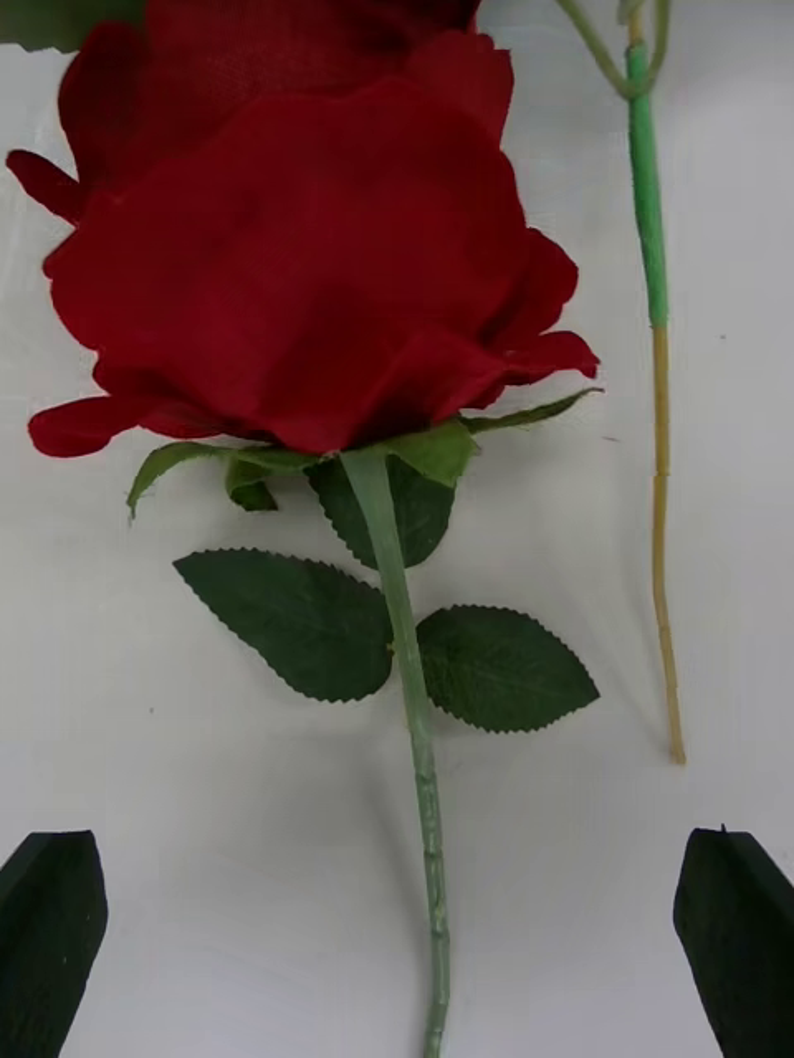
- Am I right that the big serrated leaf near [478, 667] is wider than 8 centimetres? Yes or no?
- No.
